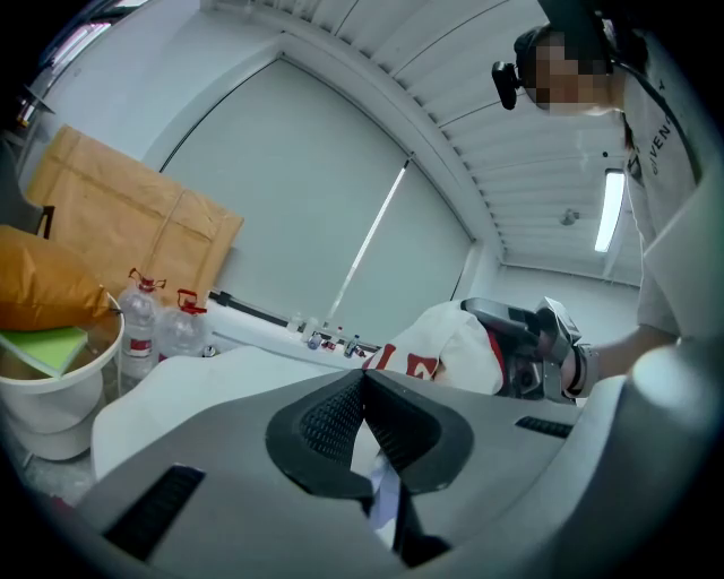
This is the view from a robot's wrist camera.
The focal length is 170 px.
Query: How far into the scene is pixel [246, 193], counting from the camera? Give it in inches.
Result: 40.4 in
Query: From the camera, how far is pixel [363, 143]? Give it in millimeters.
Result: 1394 mm
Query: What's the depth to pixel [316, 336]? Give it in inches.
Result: 55.0 in
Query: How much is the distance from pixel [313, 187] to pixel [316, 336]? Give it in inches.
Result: 49.4 in
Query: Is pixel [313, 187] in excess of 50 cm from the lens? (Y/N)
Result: Y
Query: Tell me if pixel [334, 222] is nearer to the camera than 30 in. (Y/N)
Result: N
